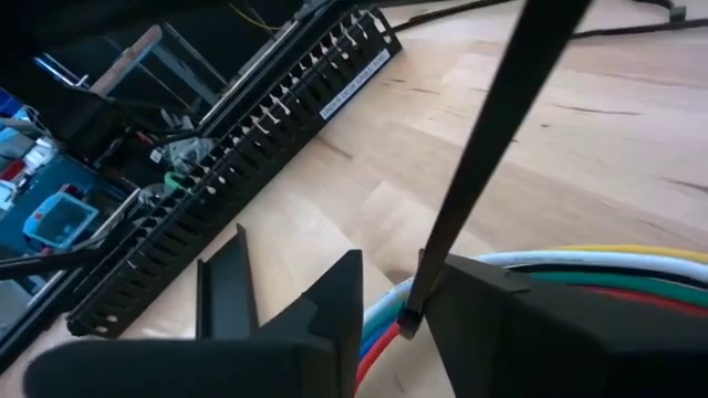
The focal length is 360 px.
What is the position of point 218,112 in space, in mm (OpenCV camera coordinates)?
(-208, -135, 542)

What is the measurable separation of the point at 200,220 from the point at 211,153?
0.231 ft

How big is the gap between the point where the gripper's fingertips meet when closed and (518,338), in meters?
0.055

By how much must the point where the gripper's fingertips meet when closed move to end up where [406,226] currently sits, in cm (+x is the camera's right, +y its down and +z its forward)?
(1.9, -0.4, 9.6)

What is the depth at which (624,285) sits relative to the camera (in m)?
0.115

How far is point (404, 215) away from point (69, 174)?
2.419m

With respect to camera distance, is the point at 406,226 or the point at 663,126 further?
the point at 406,226

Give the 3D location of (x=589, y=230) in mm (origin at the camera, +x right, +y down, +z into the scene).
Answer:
(94, 12, 144)

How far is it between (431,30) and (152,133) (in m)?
0.411

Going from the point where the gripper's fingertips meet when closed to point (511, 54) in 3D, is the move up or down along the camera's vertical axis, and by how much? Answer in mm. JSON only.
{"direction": "up", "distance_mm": 36}

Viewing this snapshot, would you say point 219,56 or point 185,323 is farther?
point 219,56

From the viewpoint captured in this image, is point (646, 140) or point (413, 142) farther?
point (413, 142)

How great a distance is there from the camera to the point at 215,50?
3.625 meters

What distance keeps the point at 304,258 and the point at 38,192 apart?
7.902 feet

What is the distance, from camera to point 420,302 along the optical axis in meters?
0.097

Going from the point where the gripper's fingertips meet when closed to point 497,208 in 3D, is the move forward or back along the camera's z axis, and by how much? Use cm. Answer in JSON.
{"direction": "forward", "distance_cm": 6.6}

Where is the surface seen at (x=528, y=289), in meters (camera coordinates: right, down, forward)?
(0.032, 0.016, 0.066)

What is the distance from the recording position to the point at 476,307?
70mm

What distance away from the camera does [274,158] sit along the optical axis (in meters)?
0.336

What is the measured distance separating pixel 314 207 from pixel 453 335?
0.659 ft

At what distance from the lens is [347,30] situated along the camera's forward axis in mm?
323

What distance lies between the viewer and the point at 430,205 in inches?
7.97

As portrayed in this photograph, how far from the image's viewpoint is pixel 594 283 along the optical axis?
0.121 m

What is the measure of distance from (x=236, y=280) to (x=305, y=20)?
0.438m

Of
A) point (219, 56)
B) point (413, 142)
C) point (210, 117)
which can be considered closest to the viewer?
point (413, 142)

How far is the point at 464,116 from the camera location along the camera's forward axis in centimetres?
23.0

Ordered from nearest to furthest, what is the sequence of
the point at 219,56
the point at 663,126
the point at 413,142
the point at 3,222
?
the point at 663,126 → the point at 413,142 → the point at 3,222 → the point at 219,56
